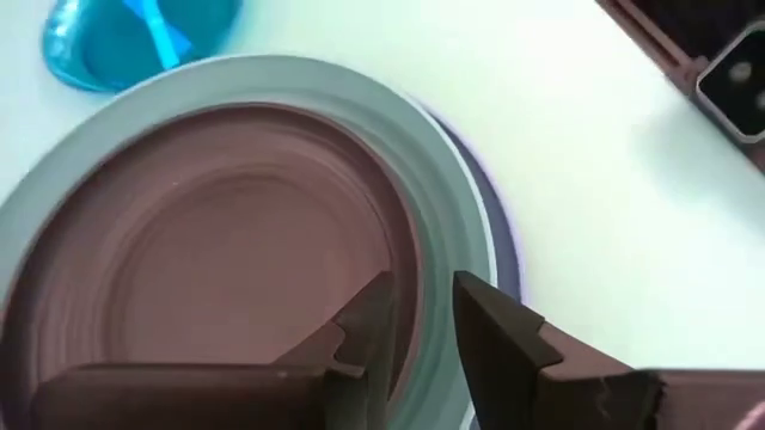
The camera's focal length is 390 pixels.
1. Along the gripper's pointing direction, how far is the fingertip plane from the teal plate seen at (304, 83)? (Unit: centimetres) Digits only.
11.7
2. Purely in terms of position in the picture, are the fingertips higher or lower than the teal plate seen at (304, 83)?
lower
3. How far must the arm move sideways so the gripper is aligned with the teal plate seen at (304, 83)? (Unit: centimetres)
left: 5.3
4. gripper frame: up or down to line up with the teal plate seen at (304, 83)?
up
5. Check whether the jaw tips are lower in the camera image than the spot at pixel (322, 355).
no
